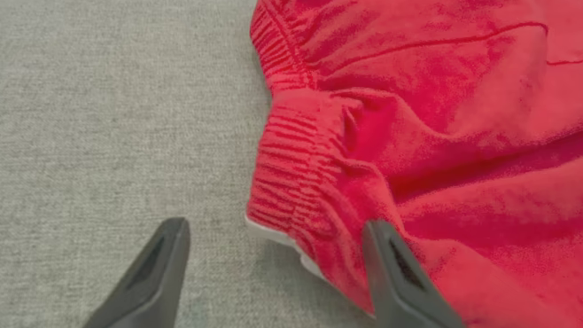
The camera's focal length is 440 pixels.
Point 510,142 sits 14.3 centimetres from the camera.
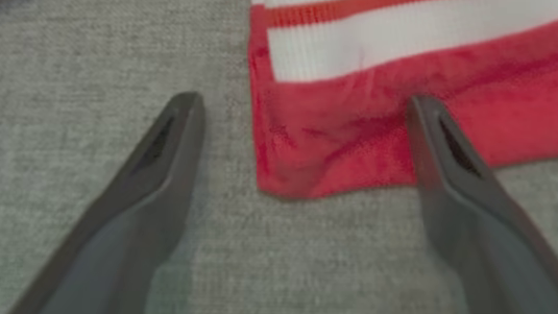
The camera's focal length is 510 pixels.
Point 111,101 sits 10.8 centimetres from the camera.
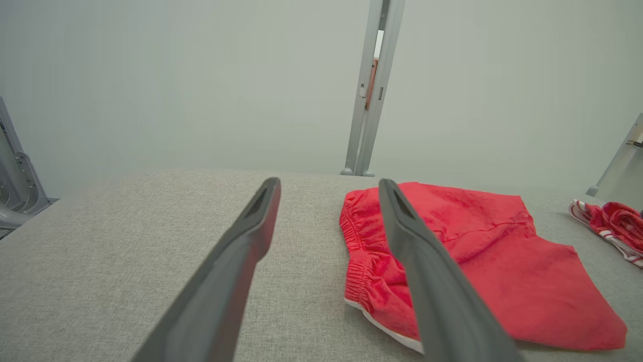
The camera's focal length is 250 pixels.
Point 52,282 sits 22.0 centimetres from the camera.
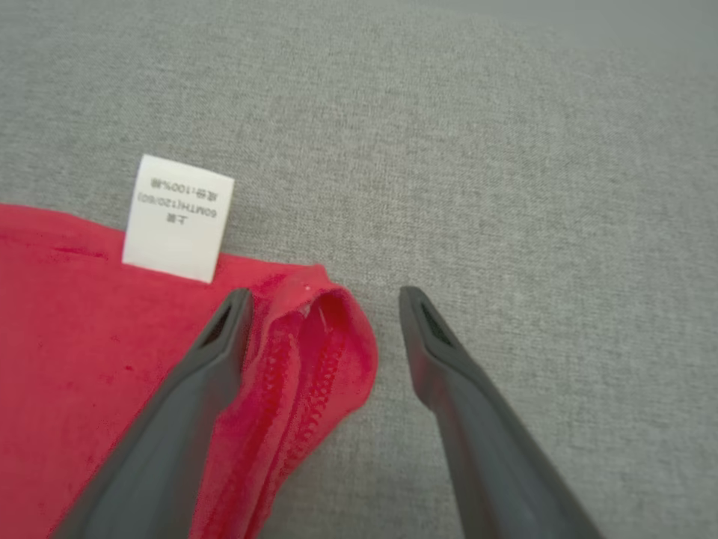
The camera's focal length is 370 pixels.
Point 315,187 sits 13.4 centimetres from the camera.
